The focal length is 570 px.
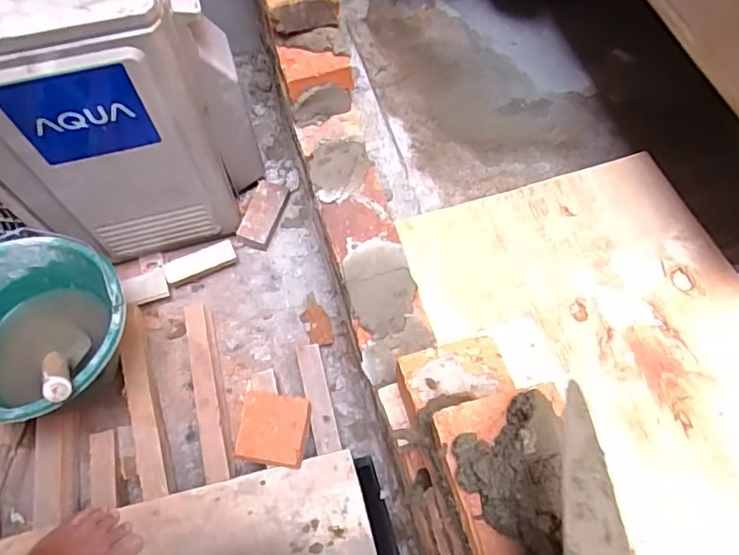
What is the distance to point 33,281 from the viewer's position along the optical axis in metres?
0.892

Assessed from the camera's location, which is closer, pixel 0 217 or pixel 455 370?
pixel 455 370

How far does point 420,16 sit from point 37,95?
85.5 centimetres

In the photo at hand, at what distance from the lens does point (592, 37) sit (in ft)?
3.768

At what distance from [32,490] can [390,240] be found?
0.703 meters

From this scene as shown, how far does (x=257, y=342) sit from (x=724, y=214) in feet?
2.847

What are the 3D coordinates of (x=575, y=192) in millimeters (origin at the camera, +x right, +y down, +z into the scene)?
(356, -146, 986)

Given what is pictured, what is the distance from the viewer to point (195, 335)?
38.68 inches

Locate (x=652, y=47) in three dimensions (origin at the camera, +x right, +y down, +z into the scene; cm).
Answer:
(53.6, -43.5, 107.8)

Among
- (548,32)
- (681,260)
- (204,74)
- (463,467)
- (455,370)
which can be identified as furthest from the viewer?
(548,32)

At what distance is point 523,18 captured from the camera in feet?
3.850

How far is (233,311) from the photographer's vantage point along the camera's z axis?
3.469ft

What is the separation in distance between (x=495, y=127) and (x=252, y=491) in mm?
789

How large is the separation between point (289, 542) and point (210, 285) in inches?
18.74

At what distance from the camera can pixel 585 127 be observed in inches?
43.04

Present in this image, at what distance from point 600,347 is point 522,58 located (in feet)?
2.121

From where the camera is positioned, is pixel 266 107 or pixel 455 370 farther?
pixel 266 107

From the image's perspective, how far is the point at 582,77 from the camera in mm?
1153

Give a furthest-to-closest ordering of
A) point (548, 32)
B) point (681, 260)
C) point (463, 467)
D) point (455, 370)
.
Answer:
point (548, 32)
point (681, 260)
point (455, 370)
point (463, 467)

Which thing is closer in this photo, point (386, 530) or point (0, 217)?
point (0, 217)

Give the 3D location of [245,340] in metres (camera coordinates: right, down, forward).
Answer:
(-0.225, 0.114, 1.032)

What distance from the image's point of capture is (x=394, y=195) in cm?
103.2

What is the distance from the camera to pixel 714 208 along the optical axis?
102.8cm
